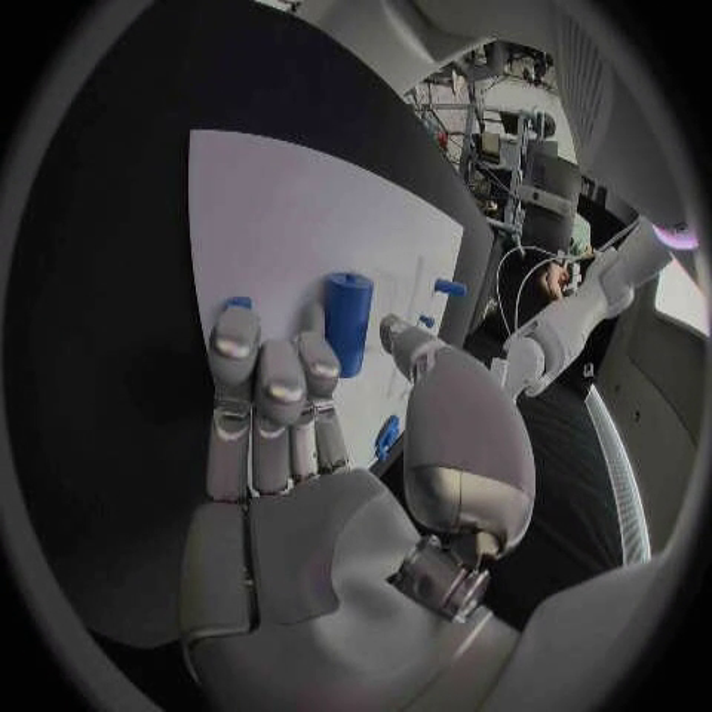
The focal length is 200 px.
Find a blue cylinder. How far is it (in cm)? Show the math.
Location: (347, 318)
Endpoints: (325, 325), (368, 325)
Size in the image = 368 - 325 = 43 px
Real size ≈ 3.0 cm
Depth = focal length * real size / size in the image = 200 * 3.0 / 43 = 14.0 cm
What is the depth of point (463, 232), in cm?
31.5
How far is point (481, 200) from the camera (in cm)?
99.8
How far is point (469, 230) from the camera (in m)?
0.336
